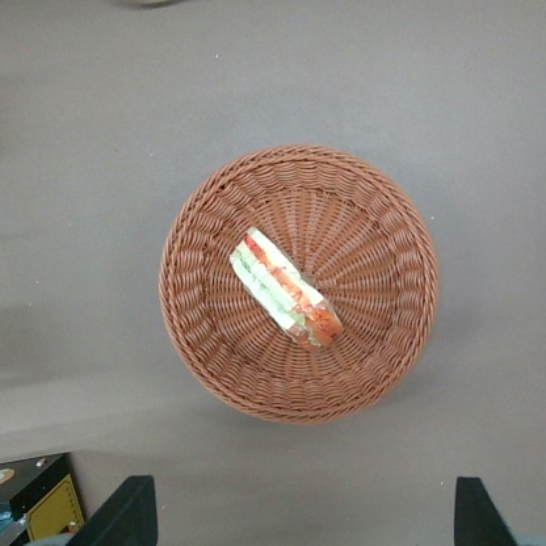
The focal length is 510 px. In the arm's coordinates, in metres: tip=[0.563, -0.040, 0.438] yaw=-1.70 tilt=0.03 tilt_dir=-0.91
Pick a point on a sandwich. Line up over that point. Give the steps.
Sandwich: at (286, 288)
Spot straight below the gripper: (324, 329)
Gap right in the picture ≈ -0.034 m
Gap up in the picture ≈ 0.039 m
Picture right, in the arm's axes = (cos(yaw), sin(yaw)) = (cos(-1.70), sin(-1.70)) = (-0.129, -0.992)
Picture up, in the arm's axes = (-sin(yaw), cos(yaw)) = (0.992, -0.129)
Move = gap right × picture right + gap up × picture up = -0.034 × (-0.129, -0.992) + 0.039 × (0.992, -0.129) = (0.043, 0.029) m
New position = tip + move = (0.563, -0.040) + (0.043, 0.029) = (0.606, -0.011) m
Distance to move = √(0.043² + 0.029²) = 0.052 m
Lined up before the move (within 0.02 m)? 0.052 ≥ 0.02, so no
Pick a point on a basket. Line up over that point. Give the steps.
Basket: at (198, 327)
Spot straight below the gripper: (324, 329)
Gap right in the picture ≈ -0.139 m
Gap up in the picture ≈ -0.009 m
Picture right, in the arm's axes = (cos(yaw), sin(yaw)) = (cos(-1.70), sin(-1.70)) = (-0.129, -0.992)
Picture up, in the arm's axes = (-sin(yaw), cos(yaw)) = (0.992, -0.129)
Move = gap right × picture right + gap up × picture up = -0.139 × (-0.129, -0.992) + (-0.009) × (0.992, -0.129) = (0.009, 0.139) m
New position = tip + move = (0.563, -0.040) + (0.009, 0.139) = (0.572, 0.099) m
Distance to move = √(0.009² + 0.139²) = 0.139 m
Lined up before the move (within 0.02 m)? 0.139 ≥ 0.02, so no
